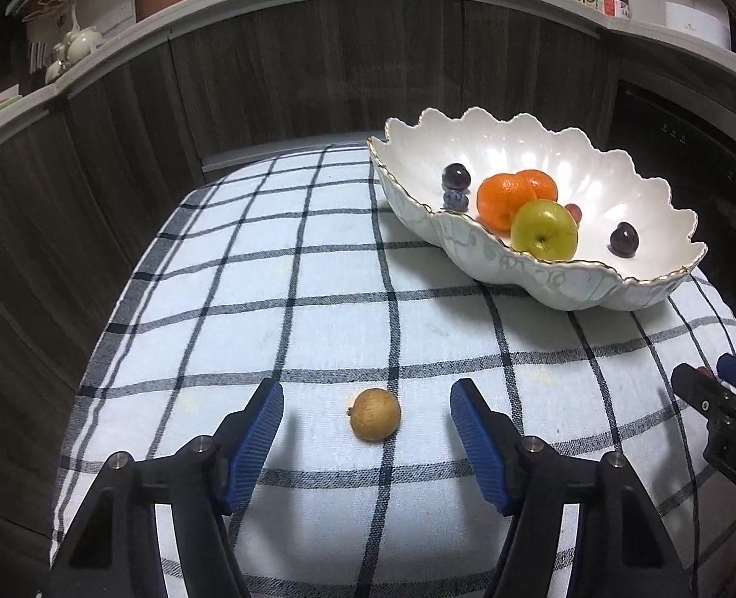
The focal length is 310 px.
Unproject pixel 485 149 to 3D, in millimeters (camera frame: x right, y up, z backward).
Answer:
(129, 164, -293)

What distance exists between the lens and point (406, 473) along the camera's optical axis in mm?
118

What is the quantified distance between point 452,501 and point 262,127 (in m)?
0.69

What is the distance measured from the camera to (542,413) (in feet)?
0.43

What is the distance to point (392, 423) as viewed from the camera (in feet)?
0.40

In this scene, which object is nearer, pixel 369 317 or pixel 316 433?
pixel 316 433

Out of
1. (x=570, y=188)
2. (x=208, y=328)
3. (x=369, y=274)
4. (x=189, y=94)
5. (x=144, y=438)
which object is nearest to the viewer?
(x=144, y=438)

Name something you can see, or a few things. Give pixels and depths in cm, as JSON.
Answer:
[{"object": "checked cloth", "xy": [320, 288], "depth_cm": 19.8}, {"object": "small brown fruit", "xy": [374, 415], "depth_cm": 12.2}]

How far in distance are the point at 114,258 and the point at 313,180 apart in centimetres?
79.4

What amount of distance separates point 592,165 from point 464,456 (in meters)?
0.32

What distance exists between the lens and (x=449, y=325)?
0.17 metres

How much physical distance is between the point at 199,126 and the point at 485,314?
688 millimetres

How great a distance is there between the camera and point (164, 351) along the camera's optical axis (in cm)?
16.5

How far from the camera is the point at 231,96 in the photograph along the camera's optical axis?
498 mm

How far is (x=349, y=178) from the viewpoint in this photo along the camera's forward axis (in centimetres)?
30.4

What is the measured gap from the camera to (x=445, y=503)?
0.11 m

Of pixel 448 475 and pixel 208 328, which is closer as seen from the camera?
pixel 448 475

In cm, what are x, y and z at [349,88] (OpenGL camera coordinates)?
(-3.6, 42.3, -51.9)
